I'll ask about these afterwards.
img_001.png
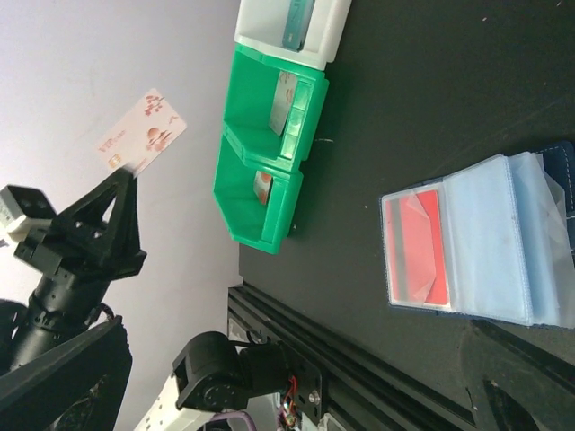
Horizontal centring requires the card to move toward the right.
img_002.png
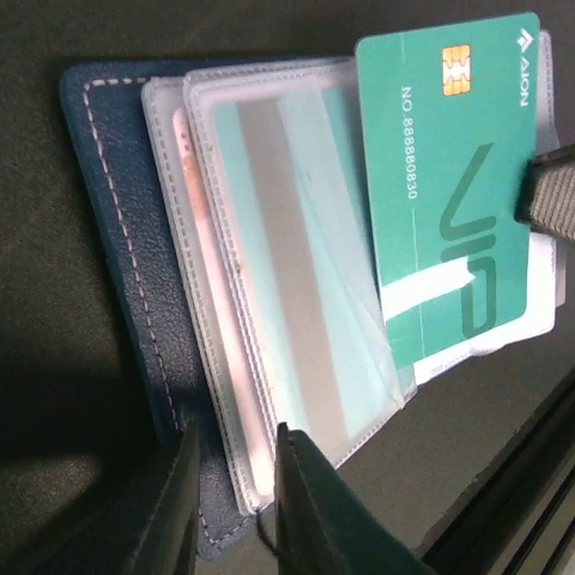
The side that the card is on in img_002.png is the right.
